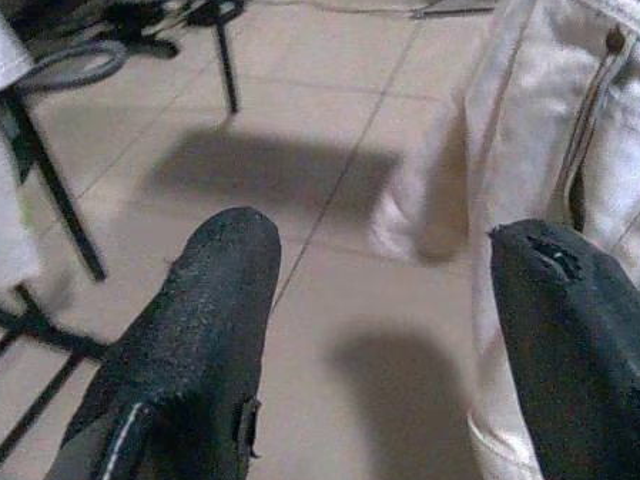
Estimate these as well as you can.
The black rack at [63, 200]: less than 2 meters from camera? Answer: yes
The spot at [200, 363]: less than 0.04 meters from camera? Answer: no
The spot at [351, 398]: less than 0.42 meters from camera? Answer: no
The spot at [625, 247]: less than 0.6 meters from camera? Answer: yes
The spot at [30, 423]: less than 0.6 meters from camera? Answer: no
